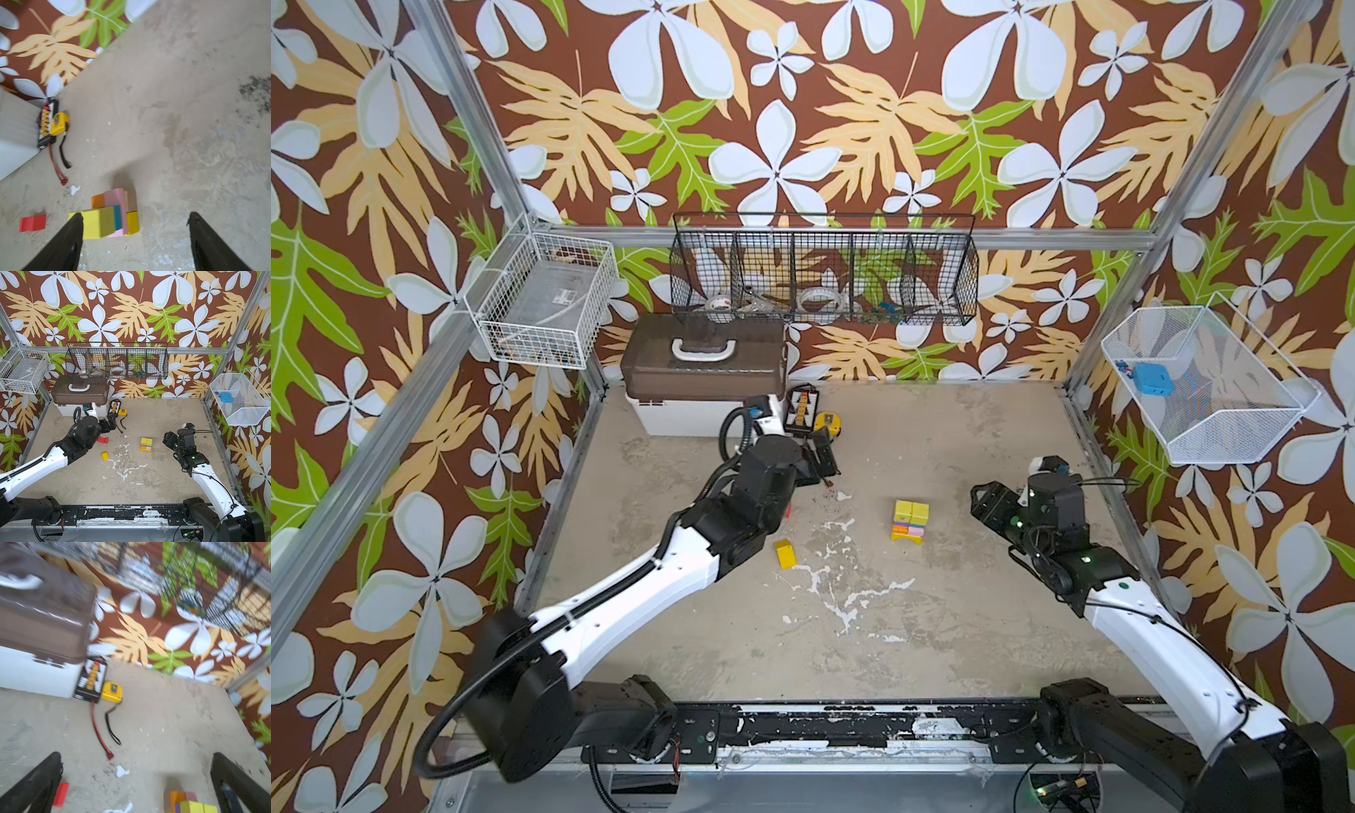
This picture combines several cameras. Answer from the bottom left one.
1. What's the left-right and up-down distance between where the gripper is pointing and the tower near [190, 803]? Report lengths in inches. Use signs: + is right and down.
[3.8, 8.7]
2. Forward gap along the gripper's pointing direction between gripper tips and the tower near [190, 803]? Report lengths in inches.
3.2
